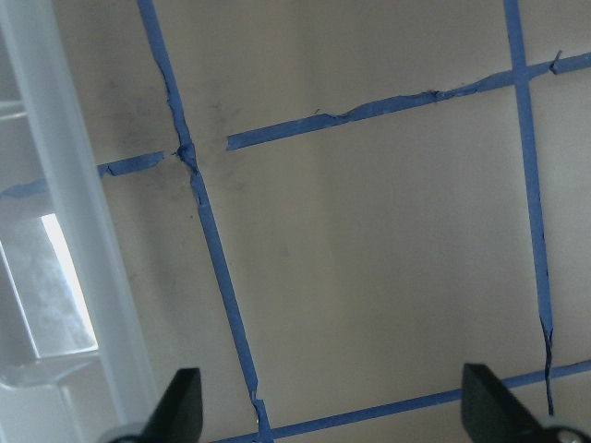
<question>i need the depth for the spot at (163, 227)
Report lengths in centimetres. Answer in JSON.</question>
<answer>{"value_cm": 31.3}</answer>
<question>Quick one: depth of the spot at (346, 45) (centimetres)? Answer in JSON.</question>
<answer>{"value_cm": 28.9}</answer>
<question>I want to know how far the spot at (3, 329) is from the camera. Report lengths in centimetres. Answer in JSON.</question>
<answer>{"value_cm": 32.7}</answer>
<question>How far off is the spot at (459, 377) from whoever took this picture (centimetres)? Answer in JSON.</question>
<answer>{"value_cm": 34.7}</answer>
<question>distance from camera to the spot at (435, 131) (centimetres)? Answer in JSON.</question>
<answer>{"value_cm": 30.3}</answer>
